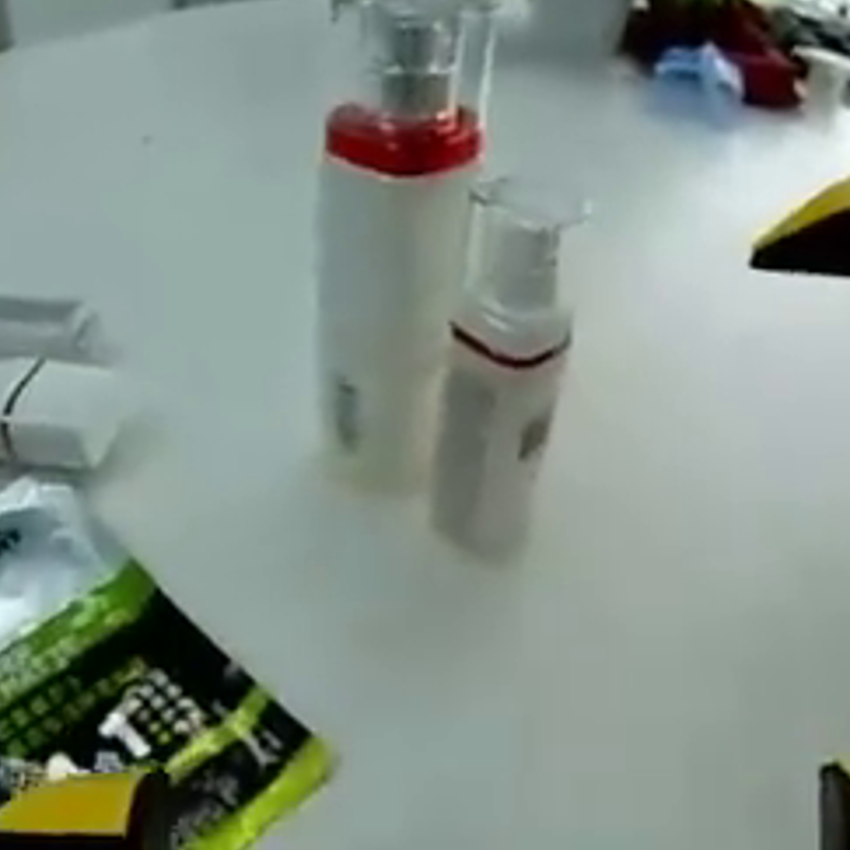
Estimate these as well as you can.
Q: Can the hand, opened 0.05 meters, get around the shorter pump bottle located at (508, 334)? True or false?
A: true
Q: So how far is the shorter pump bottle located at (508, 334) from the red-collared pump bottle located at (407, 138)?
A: roughly 0.060 meters
